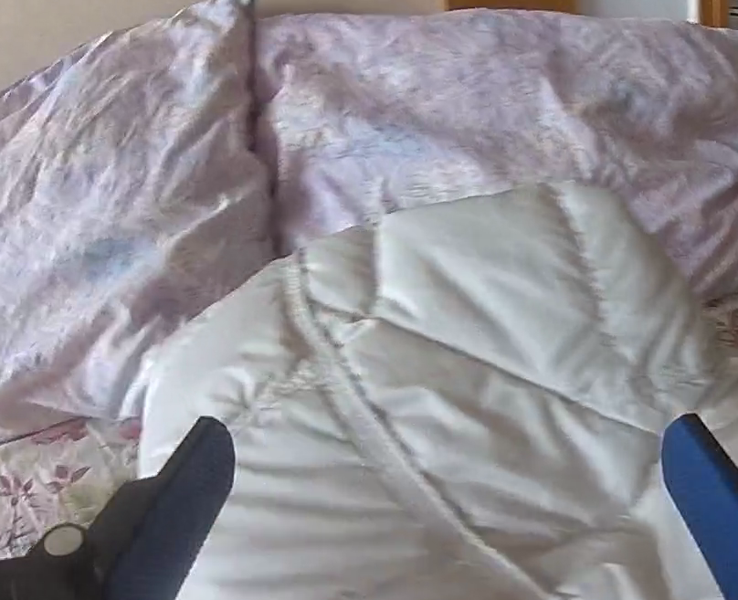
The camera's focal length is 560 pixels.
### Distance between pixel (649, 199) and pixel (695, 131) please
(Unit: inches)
Straight line: 5.1 inches.

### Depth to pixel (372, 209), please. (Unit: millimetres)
Estimated at 469 millimetres.

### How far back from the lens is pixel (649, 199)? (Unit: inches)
I'd estimate 18.7 inches.

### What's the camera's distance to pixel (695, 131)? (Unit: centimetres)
51.3 centimetres from the camera.

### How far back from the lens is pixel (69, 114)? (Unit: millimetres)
The camera is 435 millimetres from pixel (69, 114).

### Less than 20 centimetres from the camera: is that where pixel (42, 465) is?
No.

